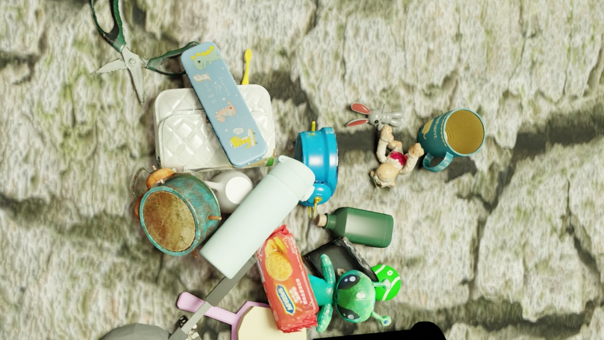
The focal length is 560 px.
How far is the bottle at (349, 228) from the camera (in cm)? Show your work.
Edge pixels: (314, 218), (392, 234)
Physical size across the line of sight ≈ 14.0 cm
Size in the image = √((392 − 314)² + (234 − 218)²) = 80 px
Depth = focal length × physical size ÷ size in the image = 560 × 14.0 ÷ 80 = 98.0 cm
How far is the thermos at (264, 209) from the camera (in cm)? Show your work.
Edge pixels: (304, 164), (216, 268)
Physical size across the line of sight ≈ 20.9 cm
Size in the image = √((304 − 216)² + (268 − 164)²) = 136 px
Depth = focal length × physical size ÷ size in the image = 560 × 20.9 ÷ 136 = 86.1 cm
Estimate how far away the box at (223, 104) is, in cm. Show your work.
Edge pixels: (195, 45), (253, 163)
Physical size across the line of sight ≈ 20.2 cm
Size in the image = √((253 − 195)² + (163 − 45)²) = 131 px
Depth = focal length × physical size ÷ size in the image = 560 × 20.2 ÷ 131 = 86.4 cm
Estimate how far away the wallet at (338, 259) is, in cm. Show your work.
Edge pixels: (303, 256), (378, 280)
Physical size across the line of sight ≈ 13.7 cm
Size in the image = √((378 − 303)² + (280 − 256)²) = 79 px
Depth = focal length × physical size ÷ size in the image = 560 × 13.7 ÷ 79 = 97.1 cm
